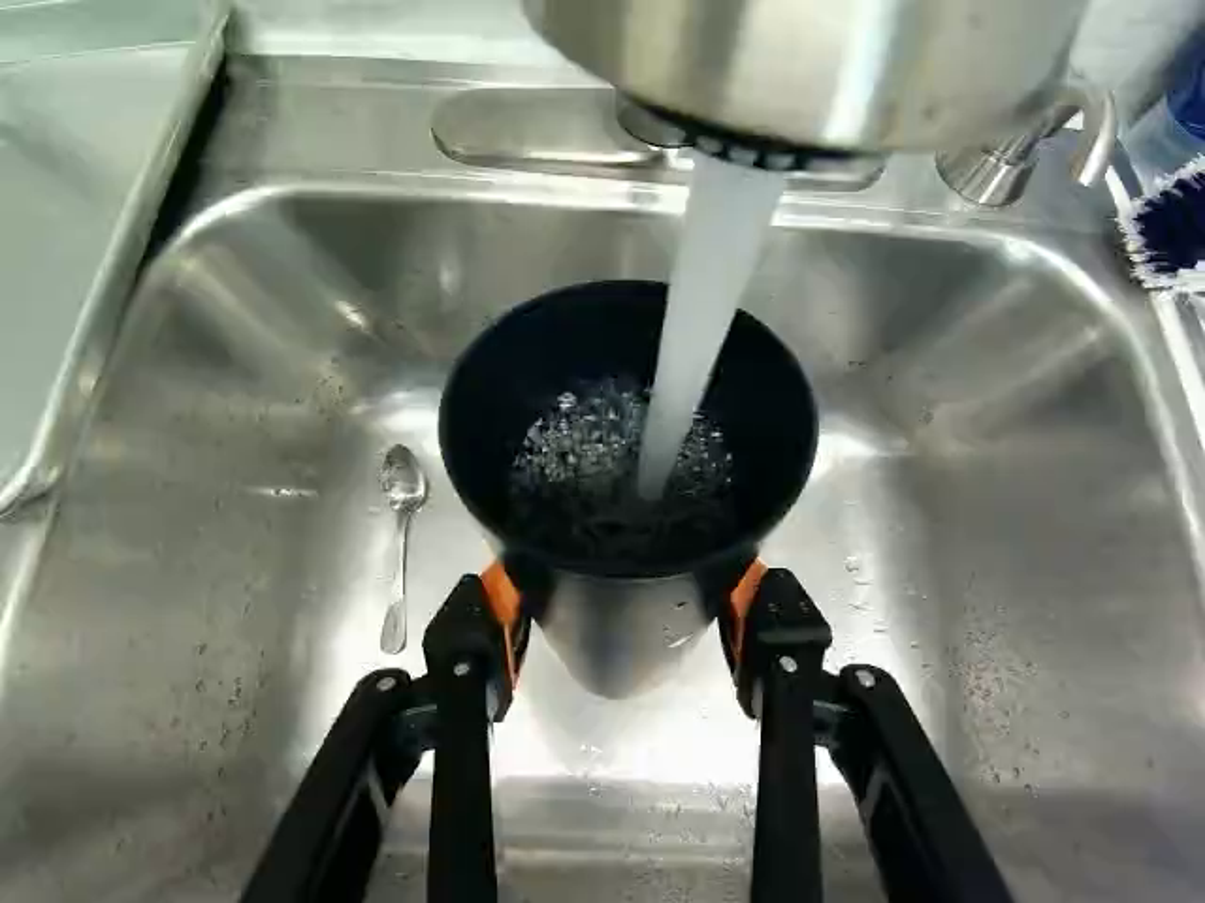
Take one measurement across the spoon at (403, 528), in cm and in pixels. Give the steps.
Real size ≈ 16.9 cm
Edge pixels: (403, 444), (403, 646)
Size in pixels = 646 - 444 = 202 px
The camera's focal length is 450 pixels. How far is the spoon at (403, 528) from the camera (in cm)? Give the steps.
Depth = focal length × real size / size in pixels = 450 × 16.9 / 202 = 37.6 cm
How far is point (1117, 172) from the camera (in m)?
0.279
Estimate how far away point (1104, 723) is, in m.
0.240
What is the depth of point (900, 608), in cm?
37.7
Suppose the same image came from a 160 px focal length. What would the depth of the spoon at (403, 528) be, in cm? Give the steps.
Depth = focal length × real size / size in pixels = 160 × 16.9 / 202 = 13.4 cm
